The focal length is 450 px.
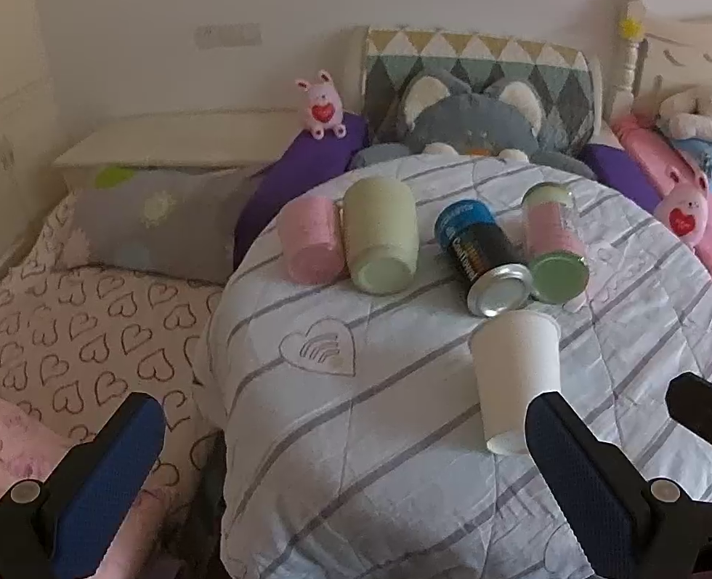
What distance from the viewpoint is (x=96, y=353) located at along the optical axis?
0.918 meters

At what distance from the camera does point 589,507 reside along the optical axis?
0.077m

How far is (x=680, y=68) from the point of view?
1.013 metres

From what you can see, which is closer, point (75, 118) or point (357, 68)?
point (357, 68)

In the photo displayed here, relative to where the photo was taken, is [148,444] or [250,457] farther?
[250,457]

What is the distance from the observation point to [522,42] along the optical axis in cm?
110.0

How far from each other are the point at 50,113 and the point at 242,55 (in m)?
1.002

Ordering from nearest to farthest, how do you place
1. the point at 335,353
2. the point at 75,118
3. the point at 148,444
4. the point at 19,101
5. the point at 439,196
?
the point at 148,444
the point at 335,353
the point at 439,196
the point at 19,101
the point at 75,118

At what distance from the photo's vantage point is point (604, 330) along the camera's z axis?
0.378 m

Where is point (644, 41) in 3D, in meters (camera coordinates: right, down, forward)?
(0.894, -0.743, 1.005)

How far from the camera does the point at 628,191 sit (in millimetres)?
848

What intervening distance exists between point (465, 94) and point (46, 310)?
125.5 centimetres

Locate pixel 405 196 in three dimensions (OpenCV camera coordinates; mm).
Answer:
(49, -92, 439)

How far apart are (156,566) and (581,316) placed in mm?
671

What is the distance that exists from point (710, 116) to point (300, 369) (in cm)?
134.2

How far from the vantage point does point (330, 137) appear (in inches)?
41.36

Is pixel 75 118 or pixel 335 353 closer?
pixel 335 353

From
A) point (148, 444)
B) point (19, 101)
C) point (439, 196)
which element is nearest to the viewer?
point (148, 444)

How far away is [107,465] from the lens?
0.079m

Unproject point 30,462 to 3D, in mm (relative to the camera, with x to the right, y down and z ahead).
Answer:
(-492, 273, 514)

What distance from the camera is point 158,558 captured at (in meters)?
0.555

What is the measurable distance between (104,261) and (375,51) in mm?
974

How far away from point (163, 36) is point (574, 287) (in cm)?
163.0
